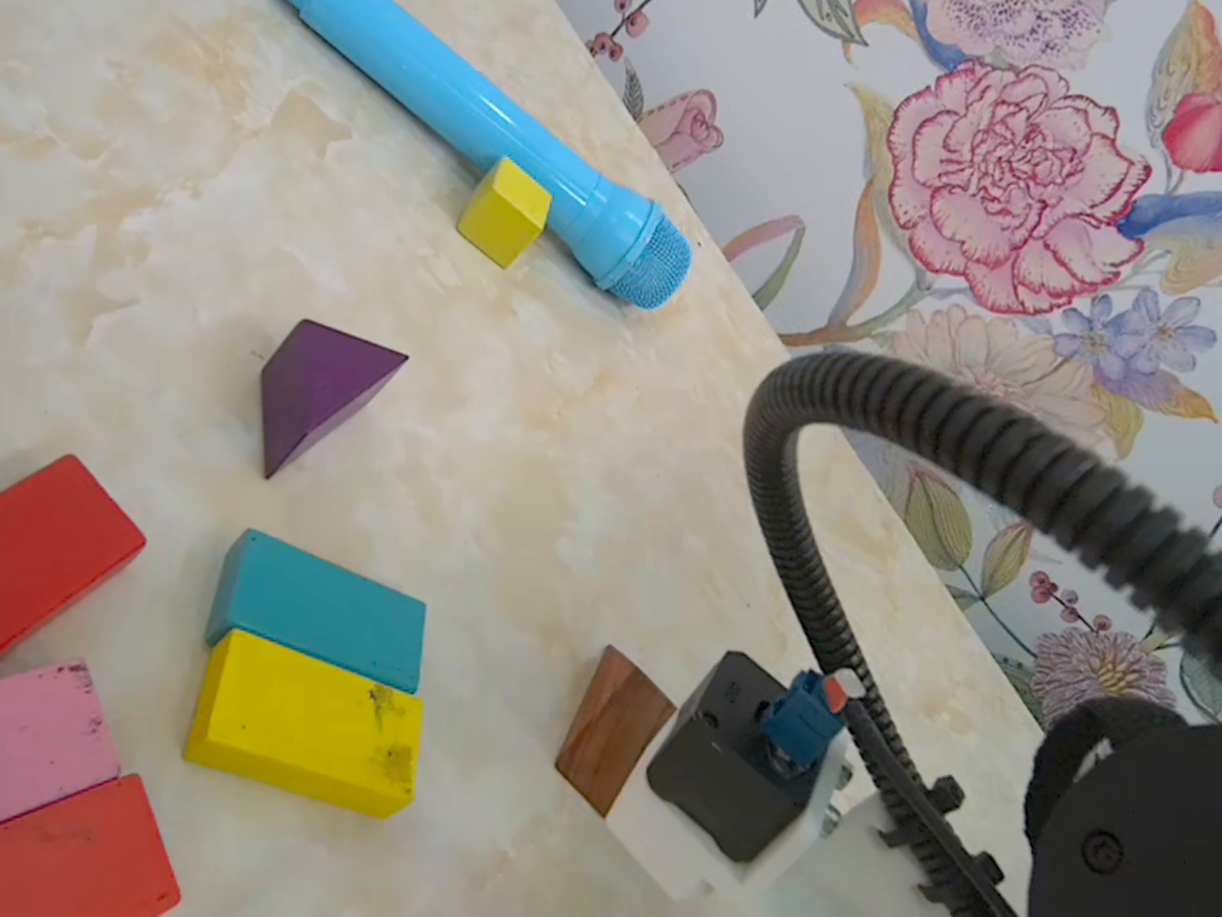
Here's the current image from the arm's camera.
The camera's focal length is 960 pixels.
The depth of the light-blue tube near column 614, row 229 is 18.4 inches.
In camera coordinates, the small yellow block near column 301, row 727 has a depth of 10.0 inches.
